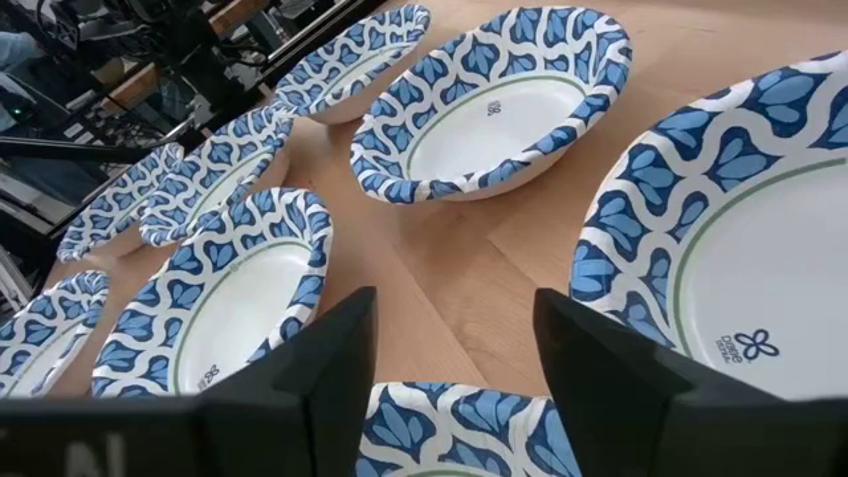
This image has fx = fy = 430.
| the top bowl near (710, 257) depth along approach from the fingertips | 6.9 cm |
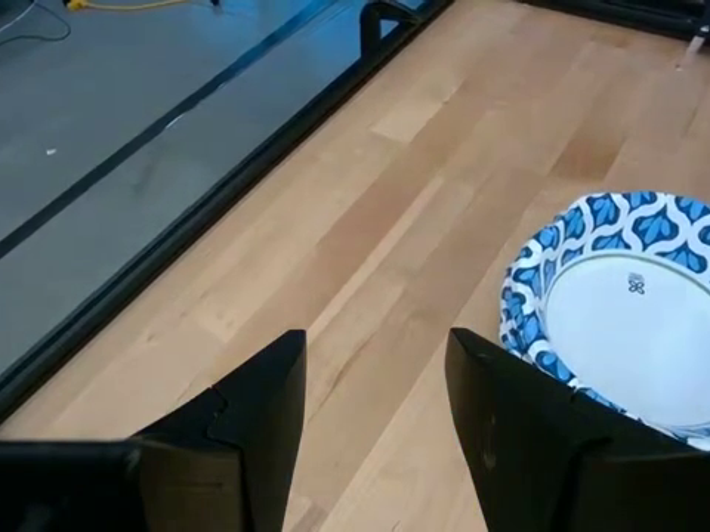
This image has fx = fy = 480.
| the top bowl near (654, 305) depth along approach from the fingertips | 20.3 cm |
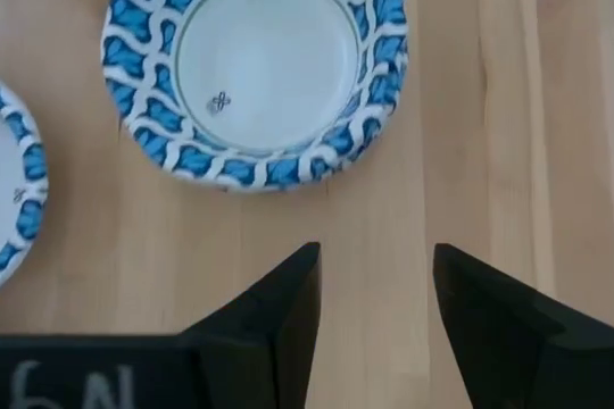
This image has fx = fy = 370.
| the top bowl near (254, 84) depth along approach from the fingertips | 20.0 cm |
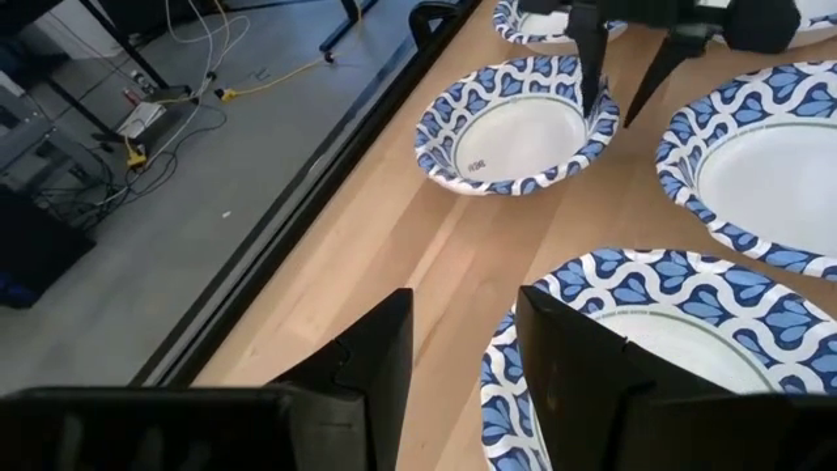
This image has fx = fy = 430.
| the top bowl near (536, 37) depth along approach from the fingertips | 38.8 cm |
